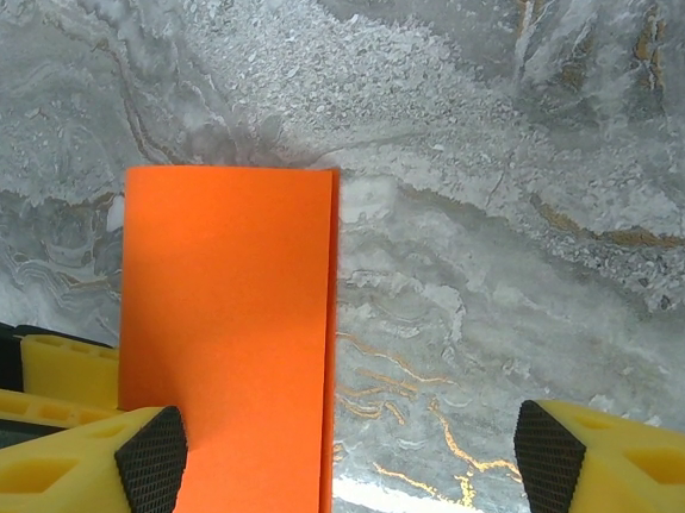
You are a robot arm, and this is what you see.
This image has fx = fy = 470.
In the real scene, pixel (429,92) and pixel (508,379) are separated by 0.09 m, point to point.
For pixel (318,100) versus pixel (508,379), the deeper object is pixel (318,100).
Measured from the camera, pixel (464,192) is 0.14 m away.
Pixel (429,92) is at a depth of 0.15 m.
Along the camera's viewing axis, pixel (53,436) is 0.08 m out.
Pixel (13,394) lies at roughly 0.14 m from the camera.
